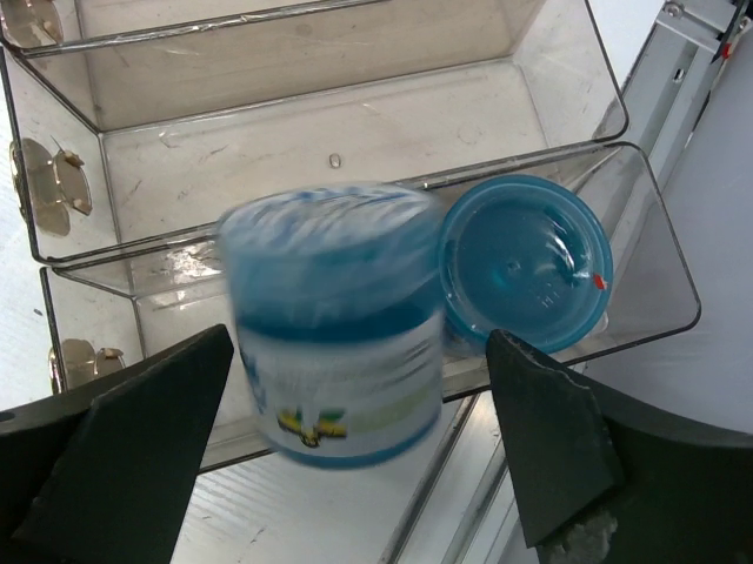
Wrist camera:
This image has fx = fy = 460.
gripper lateral delta to the blurred blue jar at (x=335, y=323): 0.004 m left
camera depth of the blurred blue jar at (x=335, y=323): 0.122 m
